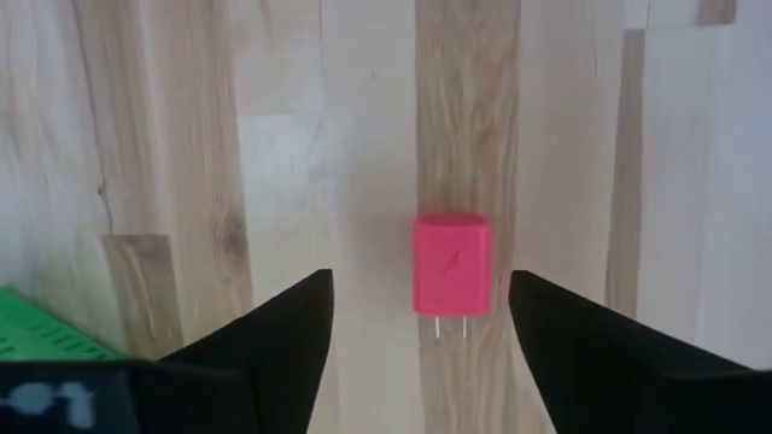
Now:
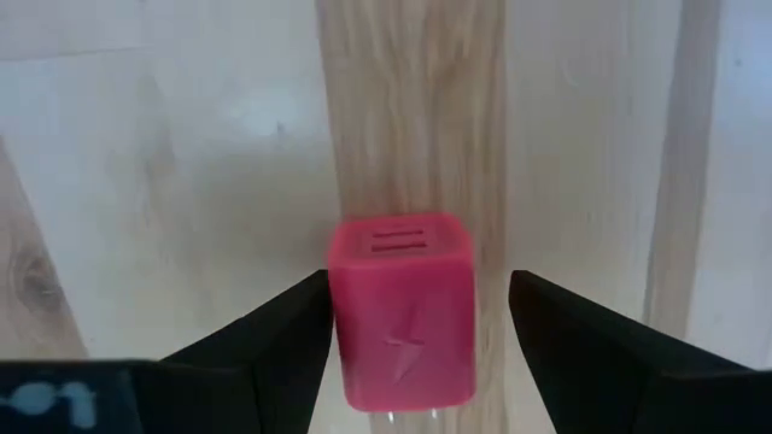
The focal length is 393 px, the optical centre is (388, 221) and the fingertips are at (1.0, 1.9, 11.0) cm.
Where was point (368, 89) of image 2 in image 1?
[439, 140]
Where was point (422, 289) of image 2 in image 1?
[463, 243]
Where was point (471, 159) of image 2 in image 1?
[495, 183]
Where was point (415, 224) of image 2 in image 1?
[460, 219]
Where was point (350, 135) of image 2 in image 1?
[427, 163]
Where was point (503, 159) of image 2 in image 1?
[515, 184]
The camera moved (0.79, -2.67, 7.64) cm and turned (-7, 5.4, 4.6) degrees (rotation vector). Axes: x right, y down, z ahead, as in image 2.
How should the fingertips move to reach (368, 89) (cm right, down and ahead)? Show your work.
Match in image 1: (439, 140)
Lens distortion: small
Corrected for the turn = (439, 140) rotated by (7, -5.4, -4.6) degrees = (394, 87)
Shift in x = 394 - 368 = 26 px
Pixels from centre = 394 - 388 = 6 px
Depth = (focal length * move right - pixels from centre * move ahead) / shift = (393 * 0.79 - 6 * 7.64) / 26 = (310.47 - 45.84) / 26 = 264.63 / 26 = 10.2 cm
Right of the camera = (x - centre x) * depth / focal length = (368 - 388) * 10.2 / 393 = -0.5 cm
Down from the camera = (y - centre y) * depth / focal length = (89 - 221) * 10.2 / 393 = -3.4 cm
From the fingertips = (right, down, depth) - fingertips = (-0.5, -3.4, 10.2) - (1.0, 1.9, 11.0) = (-1.5, -5.3, -0.8) cm
Between the fingers? no
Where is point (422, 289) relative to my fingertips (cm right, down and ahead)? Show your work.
Match in image 1: (463, 243)
Lens distortion: small
Corrected for the turn = (463, 243) rotated by (7, -5.4, -4.6) degrees = (425, 190)
Shift in y = 190 - 289 = -99 px
Pixels from centre = 190 - 221 = -31 px
Depth = (focal length * move down - pixels from centre * move ahead) / shift = (393 * (-2.67) - (-31) * 7.64) / (-99) = (-1049.31 - (-236.84)) / (-99) = -812.47 / (-99) = 8.2 cm
Right of the camera = (x - centre x) * depth / focal length = (422 - 388) * 8.2 / 393 = 0.7 cm
Down from the camera = (y - centre y) * depth / focal length = (289 - 221) * 8.2 / 393 = 1.4 cm
From the fingertips = (right, down, depth) - fingertips = (0.7, 1.4, 8.2) - (1.0, 1.9, 11.0) = (-0.3, -0.5, -2.8) cm
Between the fingers? maybe
